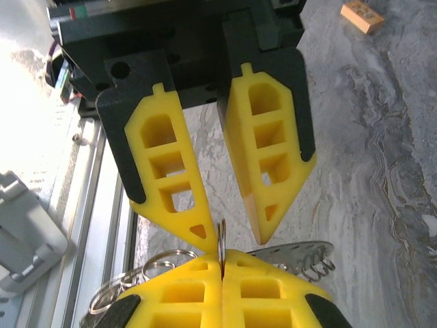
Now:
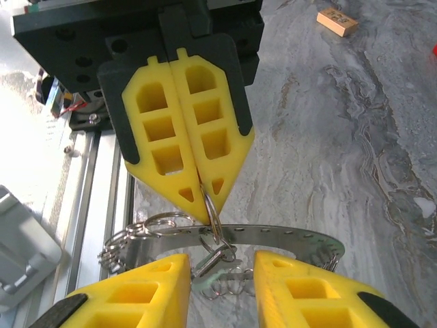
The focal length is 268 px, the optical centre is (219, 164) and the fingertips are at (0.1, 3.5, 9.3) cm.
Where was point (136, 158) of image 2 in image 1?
[142, 197]
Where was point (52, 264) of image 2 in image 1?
[59, 254]
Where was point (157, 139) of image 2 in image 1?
[165, 175]
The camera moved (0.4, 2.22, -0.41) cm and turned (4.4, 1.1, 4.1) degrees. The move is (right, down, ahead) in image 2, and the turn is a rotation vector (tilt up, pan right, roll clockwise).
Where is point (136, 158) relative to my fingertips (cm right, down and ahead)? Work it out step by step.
In image 1: (142, 197)
Lens distortion: small
With the camera's turn undone = (142, 197) rotated by (-4.4, -1.1, -4.1) degrees = (139, 224)
Parallax in y = 224 - 158 = 66 px
Pixels from centre = 224 - 164 = 60 px
Depth = (focal length · move down - pixels from centre · move ahead) / parallax = (268 · 2.22 - 60 · (-0.41)) / 66 = (594.96 - (-24.6)) / 66 = 619.56 / 66 = 9.4 cm
Right of the camera = (x - centre x) · depth / focal length = (136 - 219) · 9.4 / 268 = -2.9 cm
Down from the camera = (y - centre y) · depth / focal length = (158 - 164) · 9.4 / 268 = -0.2 cm
Offset = (right, down, depth) - fingertips = (-2.9, -0.2, 9.4) - (0.1, 3.5, 9.3) = (-3.0, -3.7, 0.1) cm
Is that point where the fingertips would close? no
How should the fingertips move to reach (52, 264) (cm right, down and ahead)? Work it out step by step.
In image 1: (59, 254)
Lens distortion: small
With the camera's turn undone = (59, 254) rotated by (-4.4, -1.1, -4.1) degrees = (55, 291)
Parallax in y = 291 - 264 = 27 px
Pixels from centre = 291 - 164 = 127 px
Depth = (focal length · move down - pixels from centre · move ahead) / parallax = (268 · 2.22 - 127 · (-0.41)) / 27 = (594.96 - (-52.07)) / 27 = 647.03 / 27 = 24.0 cm
Right of the camera ≈ -15.1 cm
Down from the camera ≈ 9.1 cm
Offset = (right, down, depth) - fingertips = (-15.1, 9.1, 24.0) - (0.1, 3.5, 9.3) = (-15.2, 5.6, 14.7) cm
Is that point where the fingertips would close? no
